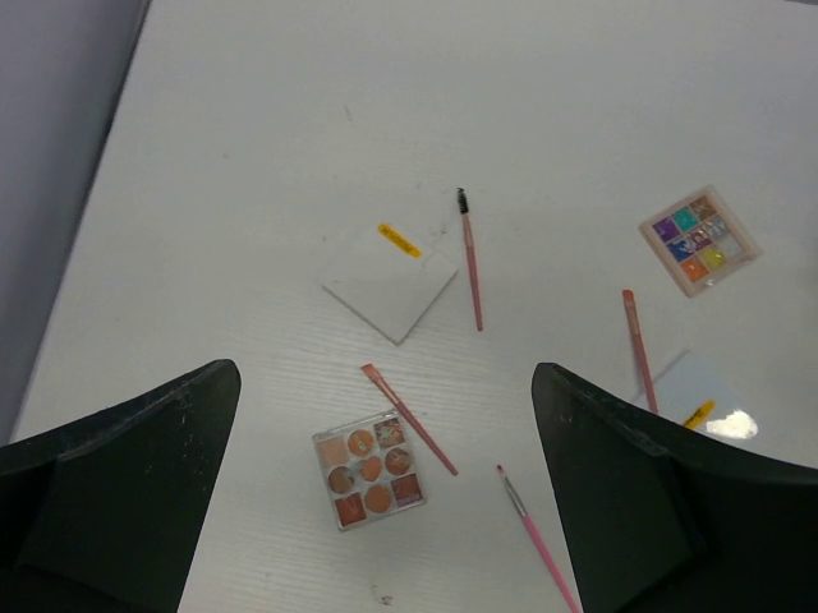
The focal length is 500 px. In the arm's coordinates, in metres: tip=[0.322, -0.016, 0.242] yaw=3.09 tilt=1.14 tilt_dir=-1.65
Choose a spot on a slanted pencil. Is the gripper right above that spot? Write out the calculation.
Slanted pencil: pixel (409, 418)
Going straight down, the gripper lands at: (381, 414)
Gap right in the image ≈ 0.021 m
Gap up in the image ≈ -0.002 m
Image right, in the arm's axes = (cos(yaw), sin(yaw)) = (cos(3.09), sin(3.09)) = (-0.999, 0.052)
Image up, in the arm's axes = (-sin(yaw), cos(yaw)) = (-0.052, -0.999)
Move = gap right · image right + gap up · image up = 0.021 · (-0.999, 0.052) + (-0.002) · (-0.052, -0.999) = (-0.021, 0.003) m
New position = tip + move = (0.322, -0.016) + (-0.021, 0.003) = (0.301, -0.013) m
Distance to move = √((-0.021)² + 0.003²) = 0.021 m
Lined up (within 0.02 m)? 0.021 ≥ 0.02, so no
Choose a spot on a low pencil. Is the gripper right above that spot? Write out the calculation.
Low pencil: pixel (537, 537)
Going straight down, the gripper lands at: (381, 414)
Gap right in the image ≈ 0.111 m
Gap up in the image ≈ -0.084 m
Image right, in the arm's axes = (cos(yaw), sin(yaw)) = (cos(3.09), sin(3.09)) = (-0.999, 0.052)
Image up, in the arm's axes = (-sin(yaw), cos(yaw)) = (-0.052, -0.999)
Move = gap right · image right + gap up · image up = 0.111 · (-0.999, 0.052) + (-0.084) · (-0.052, -0.999) = (-0.107, 0.090) m
New position = tip + move = (0.322, -0.016) + (-0.107, 0.090) = (0.215, 0.074) m
Distance to move = √((-0.107)² + 0.090²) = 0.140 m
Lined up (within 0.02 m)? 0.140 ≥ 0.02, so no
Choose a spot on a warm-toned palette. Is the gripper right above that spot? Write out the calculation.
Warm-toned palette: pixel (371, 456)
Going straight down, the gripper lands at: (381, 414)
Gap right in the image ≈ -0.007 m
Gap up in the image ≈ -0.028 m
Image right, in the arm's axes = (cos(yaw), sin(yaw)) = (cos(3.09), sin(3.09)) = (-0.999, 0.052)
Image up, in the arm's axes = (-sin(yaw), cos(yaw)) = (-0.052, -0.999)
Move = gap right · image right + gap up · image up = -0.007 · (-0.999, 0.052) + (-0.028) · (-0.052, -0.999) = (0.008, 0.028) m
New position = tip + move = (0.322, -0.016) + (0.008, 0.028) = (0.330, 0.012) m
Distance to move = √(0.008² + 0.028²) = 0.029 m
Lined up (within 0.02 m)? 0.029 ≥ 0.02, so no
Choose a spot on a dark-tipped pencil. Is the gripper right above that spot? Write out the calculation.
Dark-tipped pencil: pixel (472, 263)
Going straight down, the gripper lands at: (381, 414)
Gap right in the image ≈ 0.070 m
Gap up in the image ≈ 0.119 m
Image right, in the arm's axes = (cos(yaw), sin(yaw)) = (cos(3.09), sin(3.09)) = (-0.999, 0.052)
Image up, in the arm's axes = (-sin(yaw), cos(yaw)) = (-0.052, -0.999)
Move = gap right · image right + gap up · image up = 0.070 · (-0.999, 0.052) + 0.119 · (-0.052, -0.999) = (-0.076, -0.115) m
New position = tip + move = (0.322, -0.016) + (-0.076, -0.115) = (0.246, -0.131) m
Distance to move = √((-0.076)² + (-0.115)²) = 0.138 m
Lined up (within 0.02 m)? 0.138 ≥ 0.02, so no
